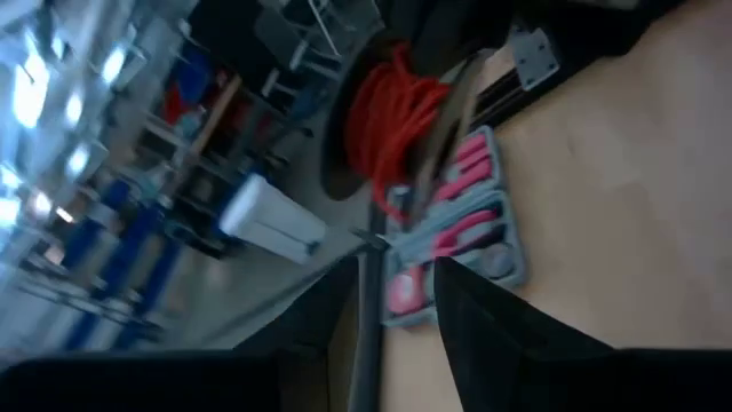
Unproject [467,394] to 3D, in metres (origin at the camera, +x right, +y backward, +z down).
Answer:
(0.022, -0.083, 0.042)

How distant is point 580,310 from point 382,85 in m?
0.310

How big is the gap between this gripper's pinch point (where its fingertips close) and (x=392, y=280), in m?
0.420

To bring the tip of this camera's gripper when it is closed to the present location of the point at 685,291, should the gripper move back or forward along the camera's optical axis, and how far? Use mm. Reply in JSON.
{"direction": "forward", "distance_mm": 169}

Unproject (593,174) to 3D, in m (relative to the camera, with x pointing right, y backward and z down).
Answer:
(0.238, -0.389, -0.037)

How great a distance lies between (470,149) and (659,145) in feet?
0.747

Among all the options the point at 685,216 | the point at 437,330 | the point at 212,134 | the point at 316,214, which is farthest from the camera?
the point at 212,134

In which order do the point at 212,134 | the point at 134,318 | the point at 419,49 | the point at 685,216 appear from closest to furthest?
the point at 419,49 → the point at 685,216 → the point at 212,134 → the point at 134,318

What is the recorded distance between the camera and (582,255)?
354mm

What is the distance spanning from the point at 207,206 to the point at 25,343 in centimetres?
254.4

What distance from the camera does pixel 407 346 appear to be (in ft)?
1.553

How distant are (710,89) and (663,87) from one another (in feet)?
0.136

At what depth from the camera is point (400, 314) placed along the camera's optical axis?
47.6 cm

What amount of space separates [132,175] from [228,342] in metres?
2.476

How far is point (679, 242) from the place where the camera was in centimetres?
29.7

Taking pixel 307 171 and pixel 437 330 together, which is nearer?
pixel 437 330

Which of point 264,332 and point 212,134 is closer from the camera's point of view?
point 264,332

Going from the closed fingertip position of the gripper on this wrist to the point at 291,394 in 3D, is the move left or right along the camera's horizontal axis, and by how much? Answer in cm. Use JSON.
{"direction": "left", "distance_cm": 1.8}

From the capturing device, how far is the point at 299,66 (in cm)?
273.4

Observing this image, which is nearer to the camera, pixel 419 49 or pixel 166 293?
pixel 419 49

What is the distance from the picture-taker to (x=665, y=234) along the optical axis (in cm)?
30.9

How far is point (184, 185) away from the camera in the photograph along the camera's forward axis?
348.0 cm

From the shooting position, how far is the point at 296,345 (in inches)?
2.28

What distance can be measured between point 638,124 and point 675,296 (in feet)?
0.612

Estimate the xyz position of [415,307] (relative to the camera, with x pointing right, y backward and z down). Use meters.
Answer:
(0.059, -0.459, 0.122)

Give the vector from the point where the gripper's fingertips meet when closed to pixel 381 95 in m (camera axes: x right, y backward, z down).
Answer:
(-0.006, -0.011, -0.056)

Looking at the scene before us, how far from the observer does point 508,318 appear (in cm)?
6.8
